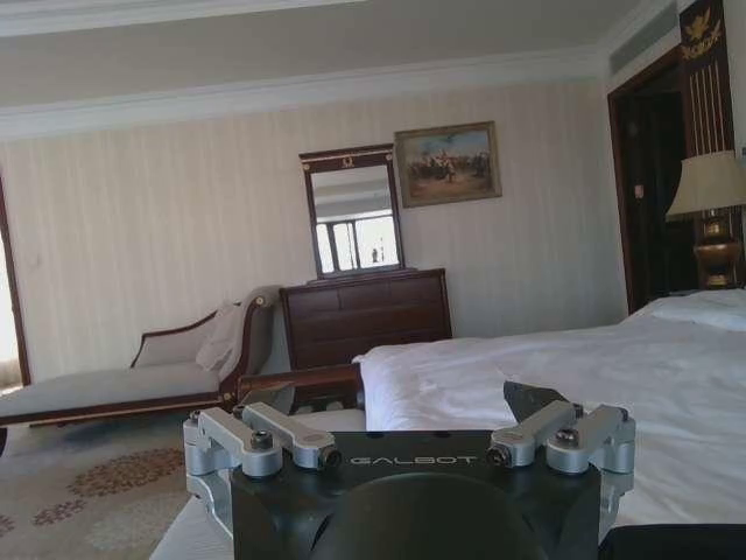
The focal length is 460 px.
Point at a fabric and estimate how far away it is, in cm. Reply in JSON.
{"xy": [213, 352], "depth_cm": 311.1}
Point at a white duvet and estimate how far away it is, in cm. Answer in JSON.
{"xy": [669, 364], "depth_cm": 107.5}
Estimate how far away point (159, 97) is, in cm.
352.2
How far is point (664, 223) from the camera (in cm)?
361.2
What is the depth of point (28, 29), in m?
2.552
